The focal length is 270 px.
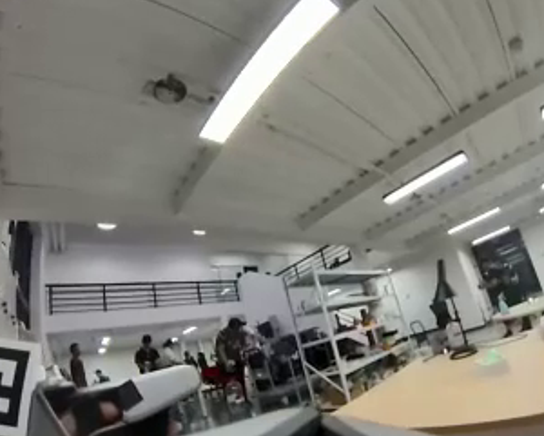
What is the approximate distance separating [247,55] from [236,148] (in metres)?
1.039

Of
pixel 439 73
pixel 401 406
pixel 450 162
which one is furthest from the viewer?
pixel 450 162

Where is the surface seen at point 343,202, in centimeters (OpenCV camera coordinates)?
(101.4, -23.9, 385.9)

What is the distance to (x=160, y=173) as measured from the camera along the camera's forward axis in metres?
2.898

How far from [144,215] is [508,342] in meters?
3.520

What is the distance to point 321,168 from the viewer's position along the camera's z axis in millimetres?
3410

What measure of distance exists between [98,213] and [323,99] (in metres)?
2.729

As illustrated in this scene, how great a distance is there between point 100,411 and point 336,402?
3.565 m

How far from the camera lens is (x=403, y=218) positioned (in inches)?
194.48

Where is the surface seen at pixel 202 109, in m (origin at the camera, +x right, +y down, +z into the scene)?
(-0.593, -0.911, 2.321)

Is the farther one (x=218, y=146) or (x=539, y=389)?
(x=218, y=146)

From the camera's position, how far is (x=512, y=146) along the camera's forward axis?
3.412m

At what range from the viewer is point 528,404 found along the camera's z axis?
0.358m

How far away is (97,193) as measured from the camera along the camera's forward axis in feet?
9.520

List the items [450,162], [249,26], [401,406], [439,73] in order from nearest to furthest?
[401,406] < [249,26] < [439,73] < [450,162]

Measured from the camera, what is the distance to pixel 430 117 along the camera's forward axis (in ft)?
9.085

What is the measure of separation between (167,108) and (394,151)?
260.2cm

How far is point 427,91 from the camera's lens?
243.6 centimetres

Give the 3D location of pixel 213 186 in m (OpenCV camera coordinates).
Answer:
(-0.702, -0.384, 3.342)

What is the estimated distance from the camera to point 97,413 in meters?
0.155

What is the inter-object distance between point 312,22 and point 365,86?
44.70 inches

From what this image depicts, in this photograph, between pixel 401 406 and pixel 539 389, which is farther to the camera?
pixel 401 406

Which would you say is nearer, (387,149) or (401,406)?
(401,406)
